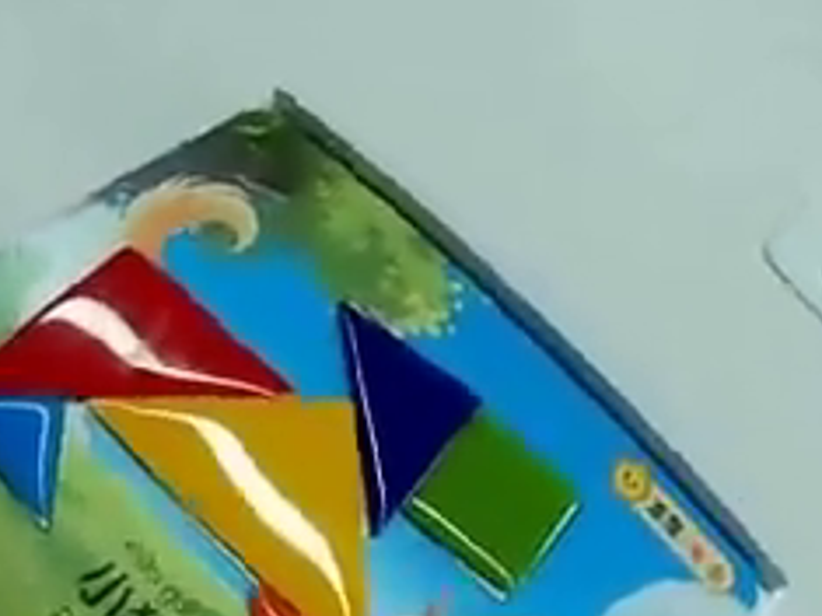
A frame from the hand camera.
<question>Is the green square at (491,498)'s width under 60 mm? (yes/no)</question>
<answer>Yes.</answer>
